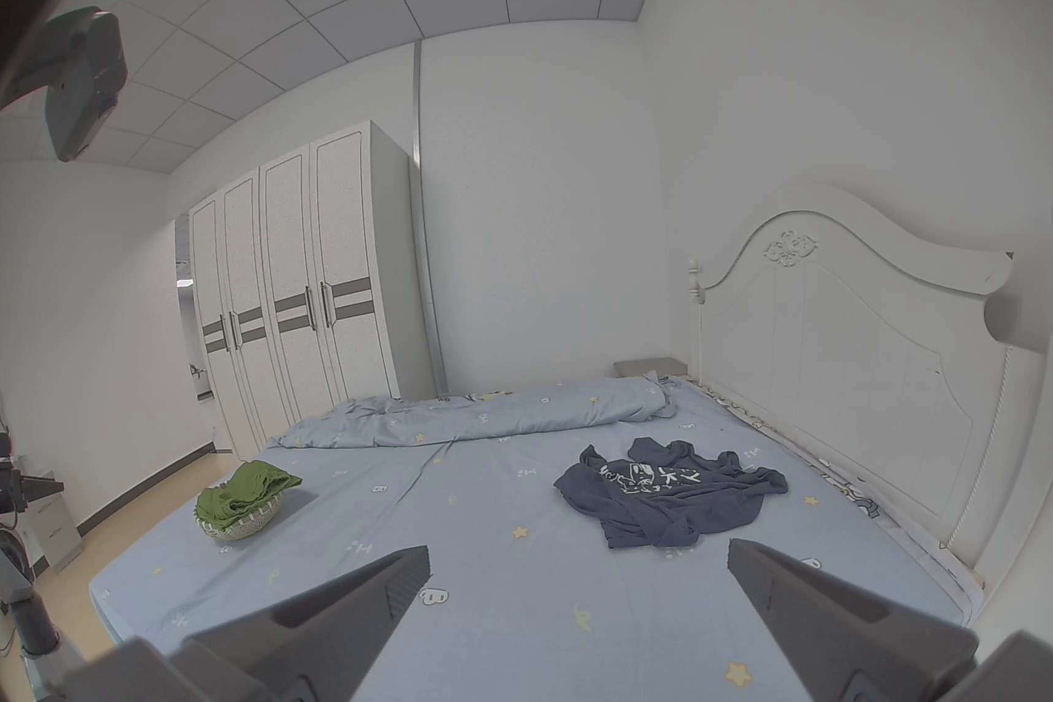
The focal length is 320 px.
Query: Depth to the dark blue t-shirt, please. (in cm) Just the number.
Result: 63.6
